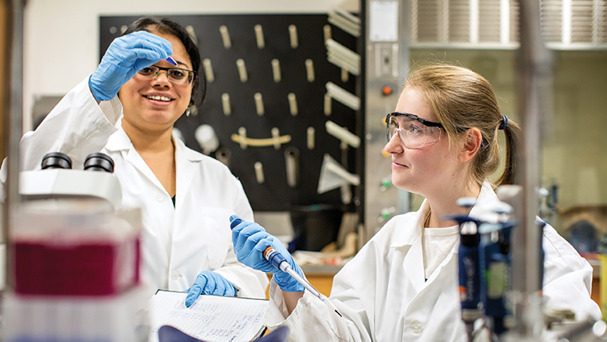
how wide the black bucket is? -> 0.21 m.
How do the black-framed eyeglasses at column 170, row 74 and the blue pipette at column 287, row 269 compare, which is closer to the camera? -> The blue pipette.
